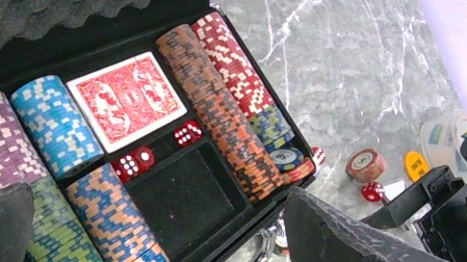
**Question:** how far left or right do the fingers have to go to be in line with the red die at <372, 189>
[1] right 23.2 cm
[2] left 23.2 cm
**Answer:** 1

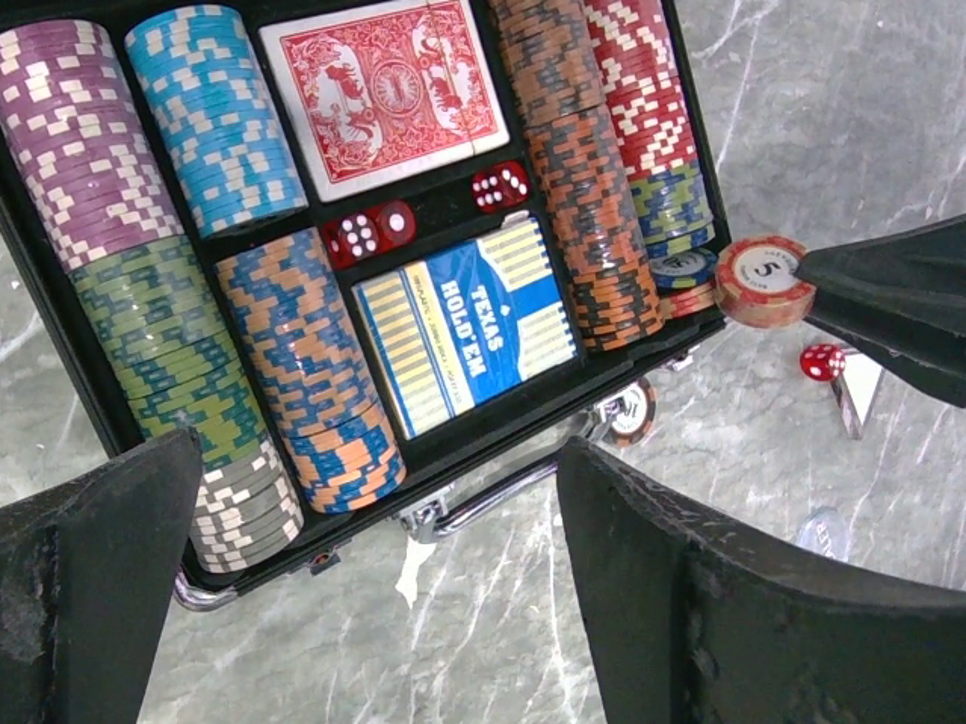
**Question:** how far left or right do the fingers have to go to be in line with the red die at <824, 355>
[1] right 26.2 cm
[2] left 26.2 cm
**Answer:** 1

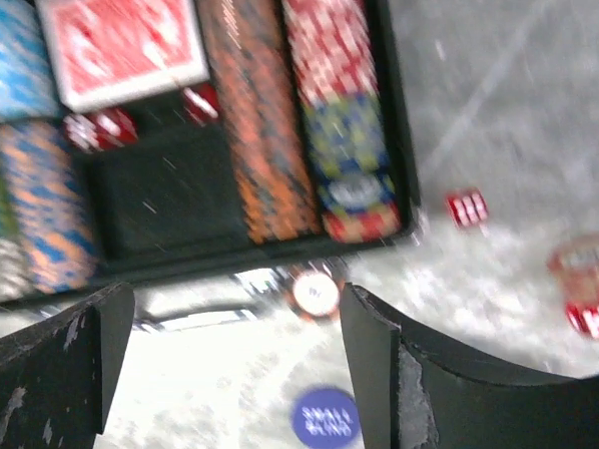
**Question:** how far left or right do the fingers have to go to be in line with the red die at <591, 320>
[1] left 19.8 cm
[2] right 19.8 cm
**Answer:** 2

